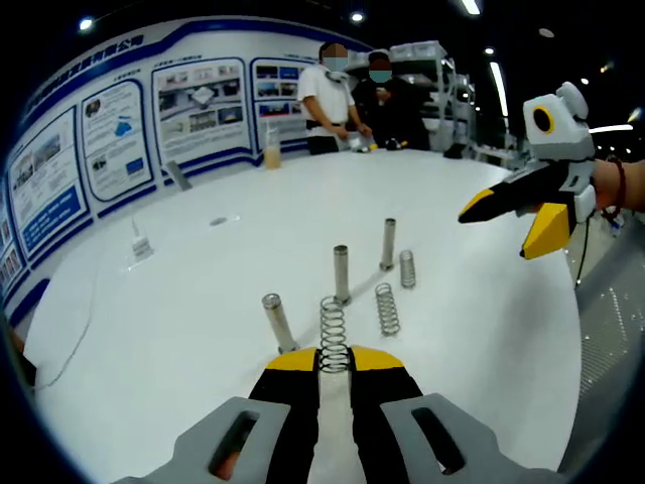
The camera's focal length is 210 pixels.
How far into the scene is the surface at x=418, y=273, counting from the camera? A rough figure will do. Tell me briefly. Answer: The z-distance from the camera to the surface at x=418, y=273 is 22 cm.
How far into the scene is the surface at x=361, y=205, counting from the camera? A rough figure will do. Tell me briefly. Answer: The z-distance from the camera to the surface at x=361, y=205 is 41 cm.
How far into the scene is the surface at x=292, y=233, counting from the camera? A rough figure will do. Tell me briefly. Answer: The z-distance from the camera to the surface at x=292, y=233 is 33 cm.
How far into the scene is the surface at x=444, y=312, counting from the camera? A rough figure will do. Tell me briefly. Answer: The z-distance from the camera to the surface at x=444, y=312 is 17 cm.
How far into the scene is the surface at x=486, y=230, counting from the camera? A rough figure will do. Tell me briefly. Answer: The z-distance from the camera to the surface at x=486, y=230 is 30 cm.
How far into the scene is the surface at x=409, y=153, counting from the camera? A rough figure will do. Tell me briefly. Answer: The z-distance from the camera to the surface at x=409, y=153 is 126 cm.
